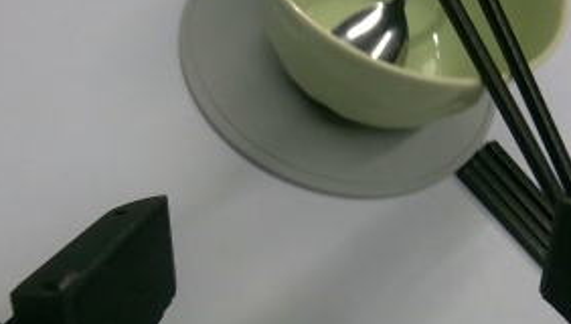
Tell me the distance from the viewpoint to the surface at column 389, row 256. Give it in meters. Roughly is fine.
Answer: Roughly 0.18 metres.
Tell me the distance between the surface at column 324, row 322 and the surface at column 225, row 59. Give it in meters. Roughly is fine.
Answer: Roughly 0.12 metres.
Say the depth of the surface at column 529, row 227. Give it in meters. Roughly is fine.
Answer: Roughly 0.19 metres.
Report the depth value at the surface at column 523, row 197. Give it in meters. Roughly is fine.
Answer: Roughly 0.19 metres.
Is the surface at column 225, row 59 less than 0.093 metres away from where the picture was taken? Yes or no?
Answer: No.
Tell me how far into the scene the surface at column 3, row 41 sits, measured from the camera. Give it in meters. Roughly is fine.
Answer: Roughly 0.20 metres.
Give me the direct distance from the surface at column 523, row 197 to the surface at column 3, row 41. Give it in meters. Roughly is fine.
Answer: Roughly 0.24 metres.
